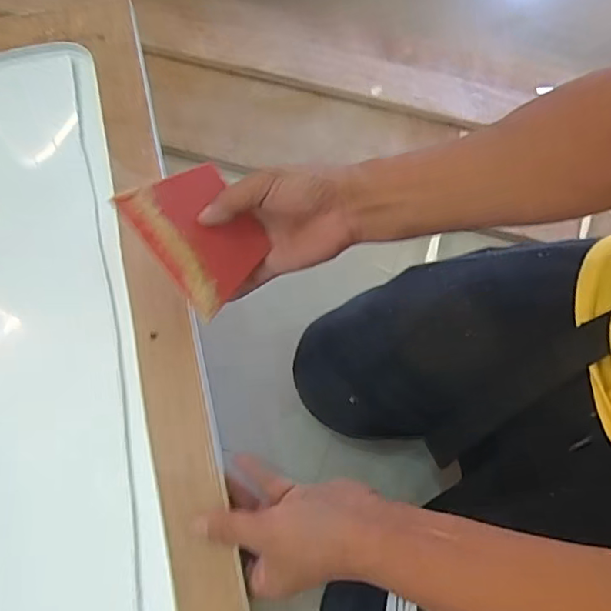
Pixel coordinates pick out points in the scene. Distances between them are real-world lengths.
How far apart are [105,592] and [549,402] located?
36.8 cm

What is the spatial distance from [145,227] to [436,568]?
30.5 cm

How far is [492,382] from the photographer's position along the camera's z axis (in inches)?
18.62

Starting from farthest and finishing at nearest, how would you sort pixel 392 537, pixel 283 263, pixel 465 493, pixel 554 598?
pixel 465 493
pixel 283 263
pixel 392 537
pixel 554 598

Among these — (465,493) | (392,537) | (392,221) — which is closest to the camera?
(392,537)

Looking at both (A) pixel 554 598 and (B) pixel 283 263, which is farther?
(B) pixel 283 263

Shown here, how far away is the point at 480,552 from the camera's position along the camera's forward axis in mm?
309

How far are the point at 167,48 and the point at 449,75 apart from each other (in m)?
0.458

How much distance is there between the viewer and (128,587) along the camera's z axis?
0.403 metres

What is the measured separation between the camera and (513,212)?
37.8 cm

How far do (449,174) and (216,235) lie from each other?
180 mm

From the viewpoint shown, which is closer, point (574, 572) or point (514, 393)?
point (574, 572)

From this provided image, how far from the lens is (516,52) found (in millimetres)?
1074

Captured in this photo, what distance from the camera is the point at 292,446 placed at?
2.391 ft

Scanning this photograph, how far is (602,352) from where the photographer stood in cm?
40.5

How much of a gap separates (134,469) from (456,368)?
0.289 meters

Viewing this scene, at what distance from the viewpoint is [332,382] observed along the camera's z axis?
23.24 inches

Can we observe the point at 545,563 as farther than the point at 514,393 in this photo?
No

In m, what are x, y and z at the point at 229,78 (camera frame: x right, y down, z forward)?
(-0.124, -0.370, 0.898)

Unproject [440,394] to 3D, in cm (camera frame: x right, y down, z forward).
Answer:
(12.5, 8.2, 50.8)

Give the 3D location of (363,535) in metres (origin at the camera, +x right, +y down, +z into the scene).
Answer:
(0.036, 0.141, 0.337)

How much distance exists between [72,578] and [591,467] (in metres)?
0.398

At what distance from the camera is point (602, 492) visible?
1.361ft
